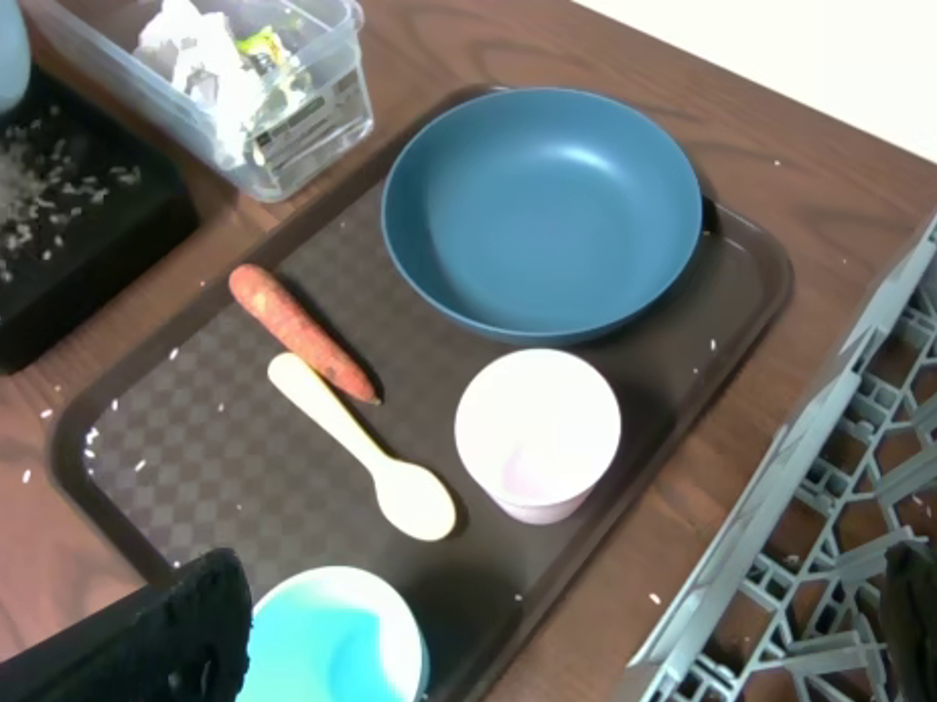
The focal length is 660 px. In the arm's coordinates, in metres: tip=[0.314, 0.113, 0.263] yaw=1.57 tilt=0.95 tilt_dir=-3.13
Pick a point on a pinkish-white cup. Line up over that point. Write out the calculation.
Pinkish-white cup: pixel (538, 423)
Going straight down, the gripper lands at: (558, 699)
Error right in the picture ≈ -0.010 m
Error up in the picture ≈ 0.111 m
Picture right, in the arm's axes = (cos(yaw), sin(yaw)) = (cos(1.57), sin(1.57)) = (0.001, 1.000)
Picture up, in the arm's axes = (-sin(yaw), cos(yaw)) = (-1.000, 0.001)
Move = error right × picture right + error up × picture up = -0.010 × (0.001, 1.000) + 0.111 × (-1.000, 0.001) = (-0.111, -0.010) m
New position = tip + move = (0.314, 0.113) + (-0.111, -0.010) = (0.203, 0.103) m
Distance to move = √((-0.111)² + (-0.010)²) = 0.111 m
Lined up to begin with (within 0.02 m)? 0.111 ≥ 0.02, so no
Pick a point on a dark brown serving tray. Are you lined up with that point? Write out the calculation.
Dark brown serving tray: pixel (195, 465)
Going straight down, the gripper lands at: (558, 699)
Error right in the picture ≈ -0.213 m
Error up in the picture ≈ 0.119 m
Picture right, in the arm's axes = (cos(yaw), sin(yaw)) = (cos(1.57), sin(1.57)) = (0.001, 1.000)
Picture up, in the arm's axes = (-sin(yaw), cos(yaw)) = (-1.000, 0.001)
Move = error right × picture right + error up × picture up = -0.213 × (0.001, 1.000) + 0.119 × (-1.000, 0.001) = (-0.119, -0.213) m
New position = tip + move = (0.314, 0.113) + (-0.119, -0.213) = (0.195, -0.100) m
Distance to move = √((-0.119)² + (-0.213)²) = 0.244 m
Lined up (within 0.02 m)? 0.244 ≥ 0.02, so no
